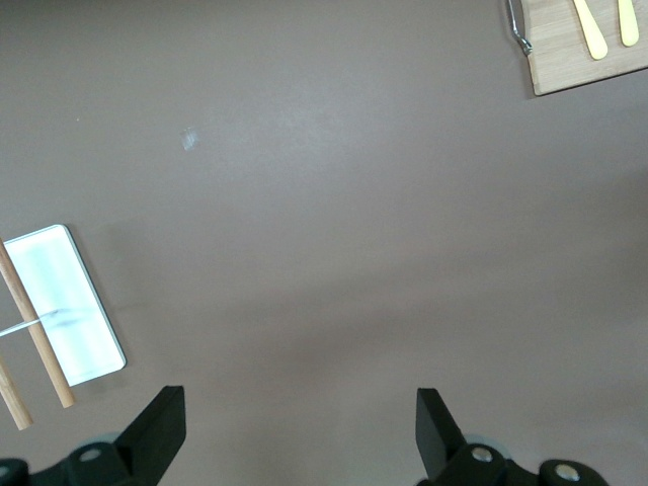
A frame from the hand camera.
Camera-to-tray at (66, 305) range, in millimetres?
597 mm
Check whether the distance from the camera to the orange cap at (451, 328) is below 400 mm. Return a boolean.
not in the image
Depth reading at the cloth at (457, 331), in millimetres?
no cloth in this image
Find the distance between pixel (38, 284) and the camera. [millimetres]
591 mm
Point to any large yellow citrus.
not visible
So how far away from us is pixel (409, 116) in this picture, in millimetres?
580 mm
